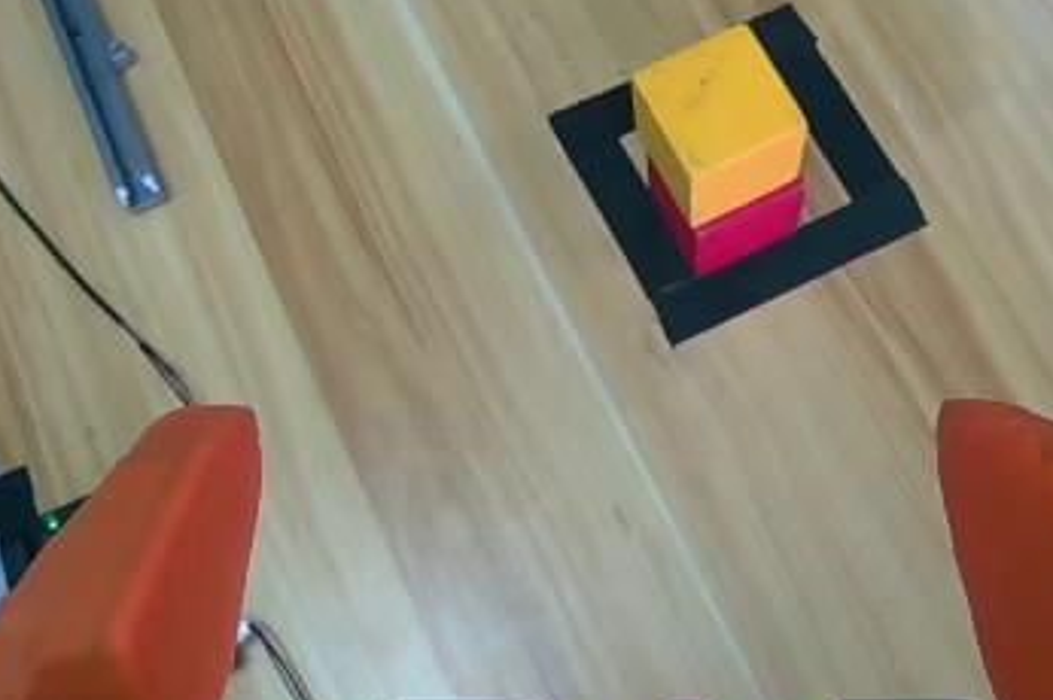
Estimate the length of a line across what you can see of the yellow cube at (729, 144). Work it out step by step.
Actual span ~ 5.3 cm
Edge pixels: (682, 50), (757, 200)
Span in the image = sqrt((757 - 682)**2 + (200 - 50)**2) = 168 px
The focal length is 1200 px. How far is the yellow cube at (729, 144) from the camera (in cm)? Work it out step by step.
Depth = focal length * actual span / span in the image = 1200 * 5.3 / 168 = 37.9 cm
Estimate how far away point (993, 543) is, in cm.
13.1
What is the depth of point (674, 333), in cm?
42.3
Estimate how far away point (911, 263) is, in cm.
42.2
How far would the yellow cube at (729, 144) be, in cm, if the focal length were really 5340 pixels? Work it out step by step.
Depth = focal length * actual span / span in the image = 5340 * 5.3 / 168 = 168.5 cm
